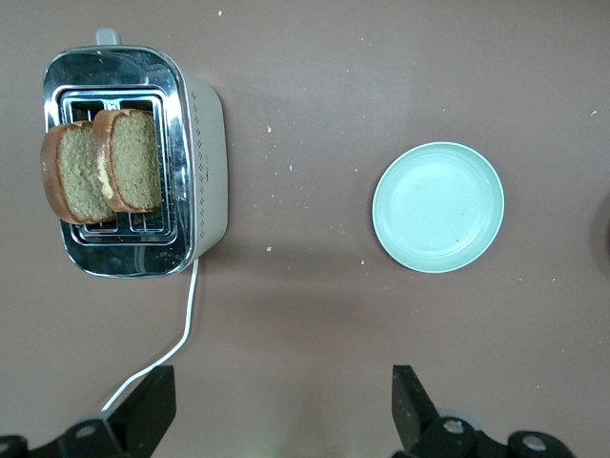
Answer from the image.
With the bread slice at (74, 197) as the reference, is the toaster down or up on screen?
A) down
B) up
B
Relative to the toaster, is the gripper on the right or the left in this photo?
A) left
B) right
B
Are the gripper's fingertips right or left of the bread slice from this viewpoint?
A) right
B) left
A
